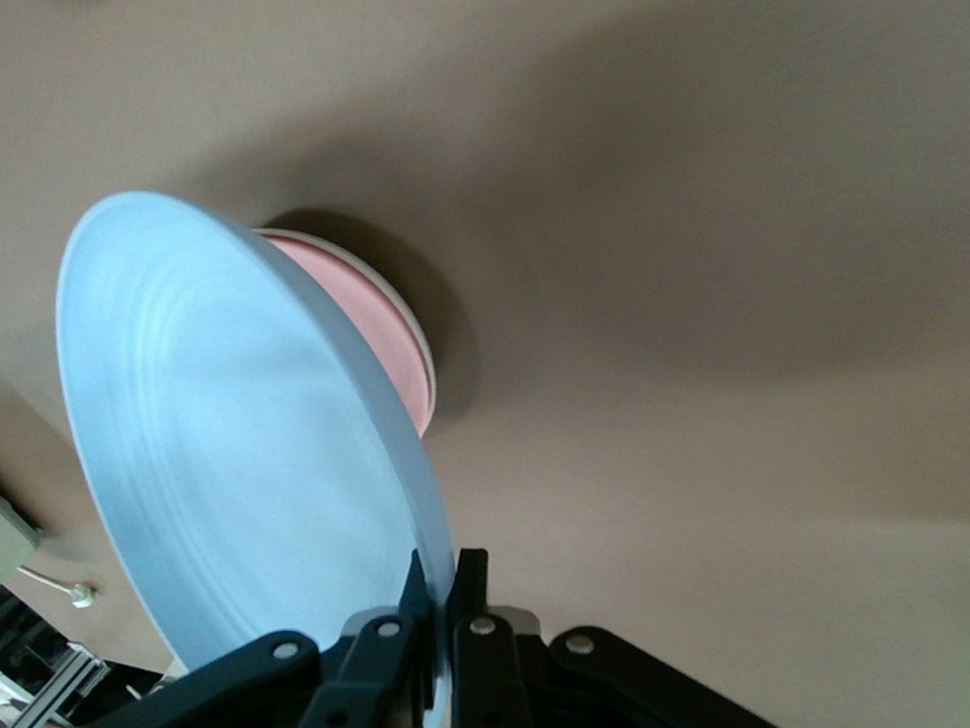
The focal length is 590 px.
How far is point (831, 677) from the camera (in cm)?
47.9
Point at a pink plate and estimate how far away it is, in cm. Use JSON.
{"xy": [356, 304], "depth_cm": 36.8}
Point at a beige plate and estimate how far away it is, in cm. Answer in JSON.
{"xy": [425, 364], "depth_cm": 38.5}
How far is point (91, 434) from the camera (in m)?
0.23
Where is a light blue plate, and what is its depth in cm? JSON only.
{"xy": [228, 455], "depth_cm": 22.8}
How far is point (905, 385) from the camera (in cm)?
31.8
